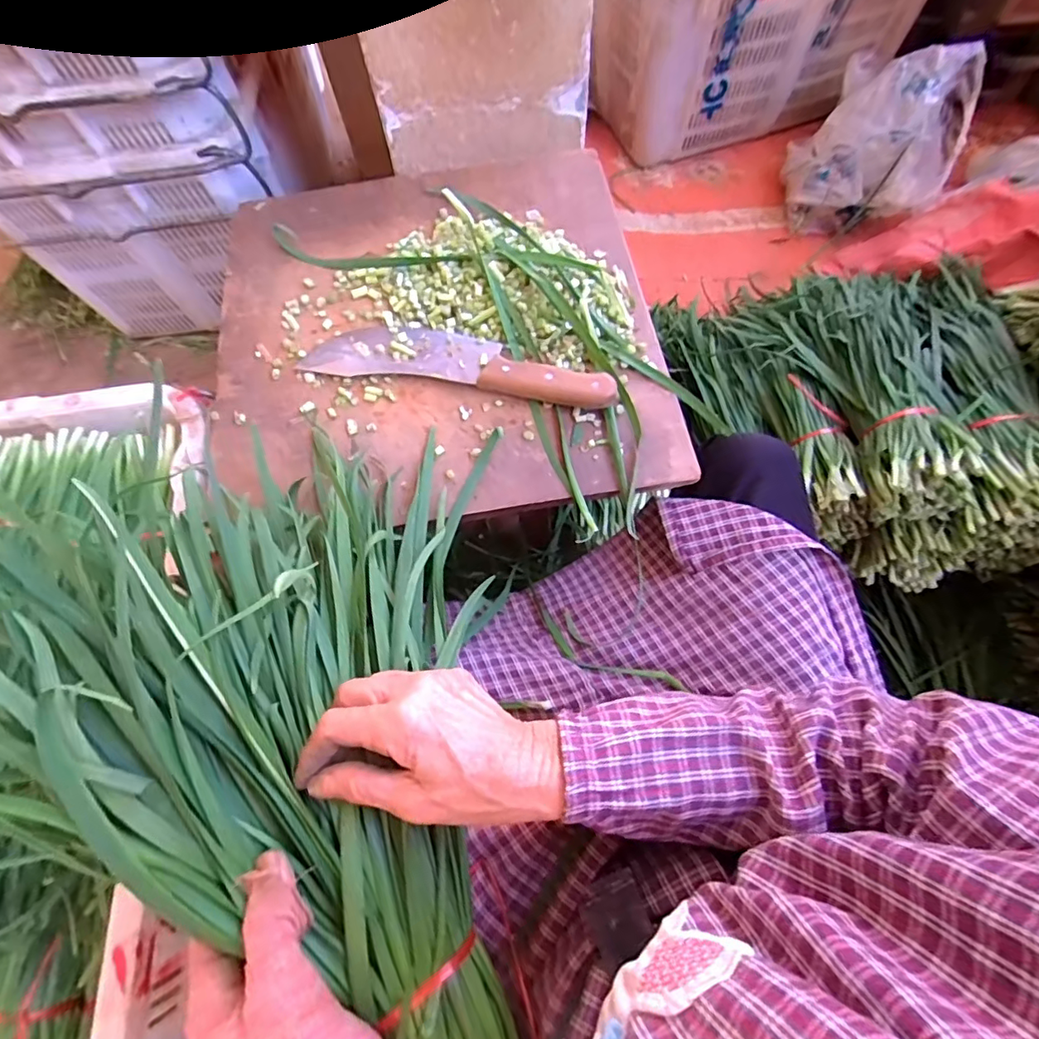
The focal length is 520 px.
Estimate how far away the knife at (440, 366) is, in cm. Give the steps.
Opposite edges: (312, 349), (618, 390)
Physical size across the view ≈ 28.4 cm
Apparent size = sqrt((618 - 312)^2 + (390 - 349)^2) = 309 px
Depth = focal length * physical size / apparent size = 520 * 28.4 / 309 = 47.8 cm
